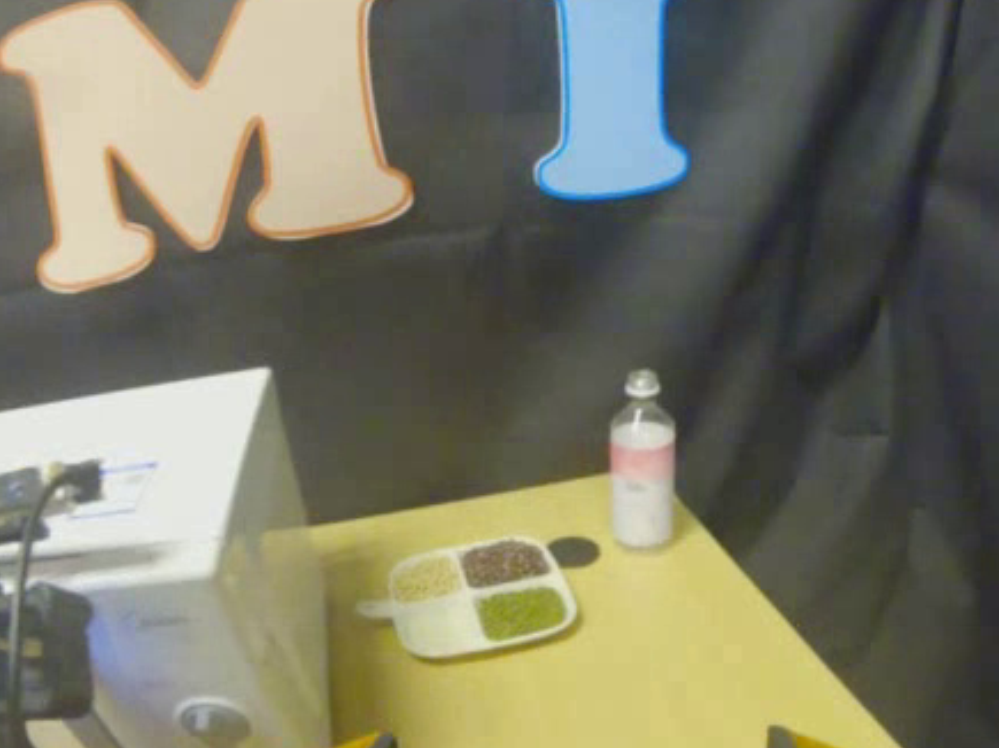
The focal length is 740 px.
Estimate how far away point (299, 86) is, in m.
0.539
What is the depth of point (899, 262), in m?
0.821
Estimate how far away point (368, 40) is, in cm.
53.5
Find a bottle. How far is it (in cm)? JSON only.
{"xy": [641, 432], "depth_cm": 66.4}
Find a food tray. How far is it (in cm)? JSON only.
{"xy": [478, 600], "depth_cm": 64.6}
